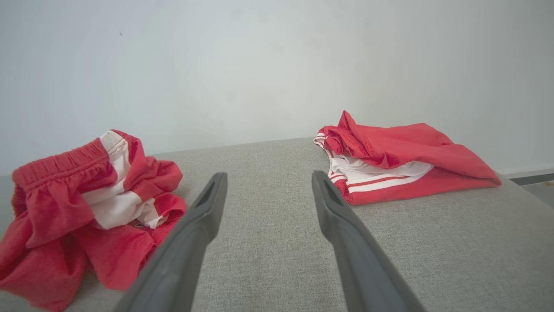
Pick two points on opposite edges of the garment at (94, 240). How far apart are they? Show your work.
Physical span ≈ 12.3 cm
Endpoints: (60, 154), (114, 288)
Span in pixels = √((114 − 60)² + (288 − 154)²) = 144 px
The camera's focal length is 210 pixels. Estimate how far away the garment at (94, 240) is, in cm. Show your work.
Distance = focal length × physical span ÷ span in pixels = 210 × 12.3 ÷ 144 = 17.9 cm
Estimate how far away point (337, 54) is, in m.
0.53
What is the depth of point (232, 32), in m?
0.50
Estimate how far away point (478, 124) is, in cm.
62.9
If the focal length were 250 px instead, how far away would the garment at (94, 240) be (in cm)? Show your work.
Distance = focal length × physical span ÷ span in pixels = 250 × 12.3 ÷ 144 = 21.4 cm
